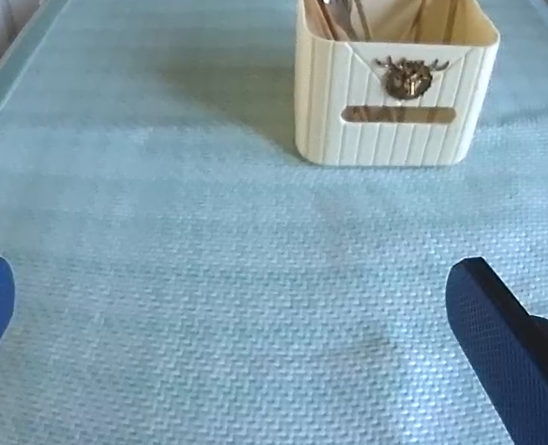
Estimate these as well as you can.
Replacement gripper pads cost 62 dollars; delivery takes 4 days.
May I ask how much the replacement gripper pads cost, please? The replacement gripper pads cost 62 dollars.
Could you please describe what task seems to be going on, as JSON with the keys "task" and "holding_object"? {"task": "probably picking up or placing a utensil at the holder", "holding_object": false}
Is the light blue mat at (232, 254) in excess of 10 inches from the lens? yes
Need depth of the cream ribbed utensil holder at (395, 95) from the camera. 15.3 inches
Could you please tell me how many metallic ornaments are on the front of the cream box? One ornament
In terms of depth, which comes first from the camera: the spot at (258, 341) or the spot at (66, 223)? the spot at (258, 341)
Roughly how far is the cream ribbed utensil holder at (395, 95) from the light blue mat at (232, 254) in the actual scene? 6.9 inches
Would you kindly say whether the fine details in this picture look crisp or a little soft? A little soft
